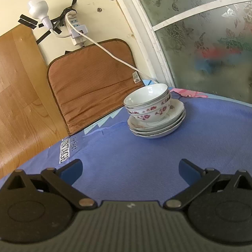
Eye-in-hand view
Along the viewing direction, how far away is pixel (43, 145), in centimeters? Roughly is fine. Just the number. 54
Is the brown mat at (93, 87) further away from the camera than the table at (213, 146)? Yes
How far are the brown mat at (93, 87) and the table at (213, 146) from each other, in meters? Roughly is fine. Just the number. 0.50
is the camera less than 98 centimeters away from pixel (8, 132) Yes
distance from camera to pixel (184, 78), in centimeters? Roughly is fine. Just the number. 58
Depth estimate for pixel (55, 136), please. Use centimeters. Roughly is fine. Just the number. 56
